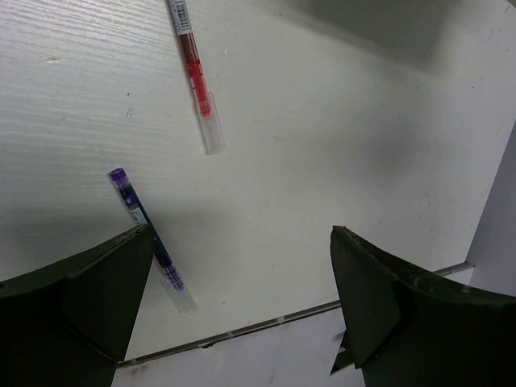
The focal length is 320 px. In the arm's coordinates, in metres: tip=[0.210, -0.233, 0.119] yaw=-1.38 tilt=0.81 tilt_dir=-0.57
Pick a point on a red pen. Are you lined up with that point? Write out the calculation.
Red pen: at (205, 102)
Going straight down, the gripper lands at: (160, 180)
Error right in the picture: about 0.036 m
Error up in the picture: about 0.054 m
Picture right, in the arm's axes = (cos(yaw), sin(yaw)) = (cos(-1.38), sin(-1.38)) = (0.190, -0.982)
Picture up, in the arm's axes = (-sin(yaw), cos(yaw)) = (0.982, 0.190)
Move = error right * picture right + error up * picture up = 0.036 * (0.190, -0.982) + 0.054 * (0.982, 0.190) = (0.060, -0.025) m
New position = tip + move = (0.210, -0.233) + (0.060, -0.025) = (0.270, -0.258) m
Length of the move = sqrt(0.060^2 + (-0.025)^2) = 0.065 m
Lined up (within 0.02 m)? 0.065 >= 0.02, so no
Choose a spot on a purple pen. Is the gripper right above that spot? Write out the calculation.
Purple pen: at (172, 284)
Going straight down, the gripper lands at: (160, 180)
Error right in the picture: about 0.001 m
Error up in the picture: about -0.089 m
Picture right, in the arm's axes = (cos(yaw), sin(yaw)) = (cos(-1.38), sin(-1.38)) = (0.190, -0.982)
Picture up, in the arm's axes = (-sin(yaw), cos(yaw)) = (0.982, 0.190)
Move = error right * picture right + error up * picture up = 0.001 * (0.190, -0.982) + (-0.089) * (0.982, 0.190) = (-0.087, -0.018) m
New position = tip + move = (0.210, -0.233) + (-0.087, -0.018) = (0.123, -0.251) m
Length of the move = sqrt((-0.087)^2 + (-0.018)^2) = 0.089 m
Lined up (within 0.02 m)? 0.089 >= 0.02, so no
